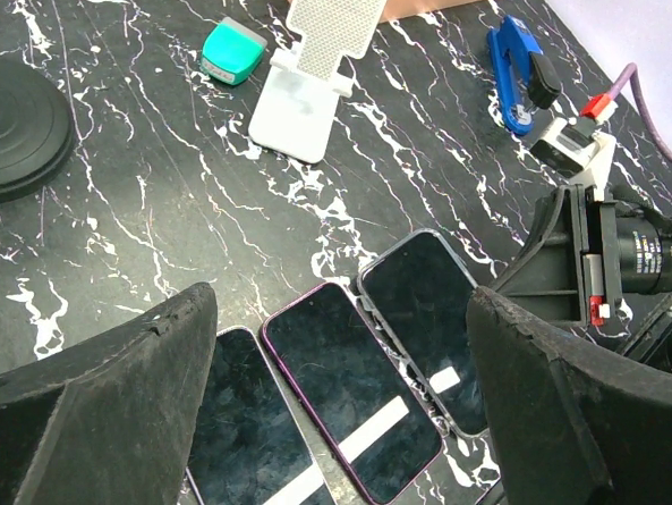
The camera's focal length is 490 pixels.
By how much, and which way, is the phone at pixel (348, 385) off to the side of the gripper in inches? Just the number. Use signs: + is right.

+0.1

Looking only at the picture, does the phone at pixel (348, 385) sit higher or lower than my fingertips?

lower

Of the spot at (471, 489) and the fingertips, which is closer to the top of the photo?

the fingertips

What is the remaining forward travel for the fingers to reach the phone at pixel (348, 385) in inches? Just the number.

2.2

